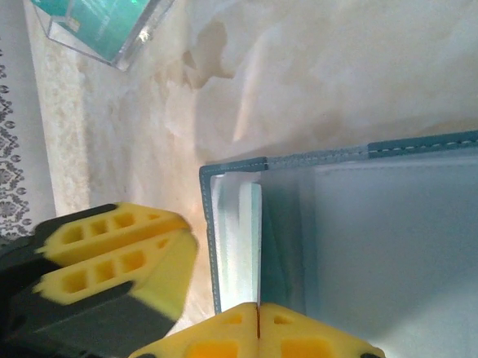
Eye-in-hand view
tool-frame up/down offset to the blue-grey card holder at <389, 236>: up by 2.5 centimeters
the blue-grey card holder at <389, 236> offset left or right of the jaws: right by 3.6 centimeters
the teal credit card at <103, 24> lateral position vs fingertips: left by 9.0 centimeters
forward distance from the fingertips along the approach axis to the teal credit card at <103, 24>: 14.8 centimeters
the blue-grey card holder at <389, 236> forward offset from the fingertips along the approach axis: 0.5 centimeters
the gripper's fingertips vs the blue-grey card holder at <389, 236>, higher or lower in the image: lower
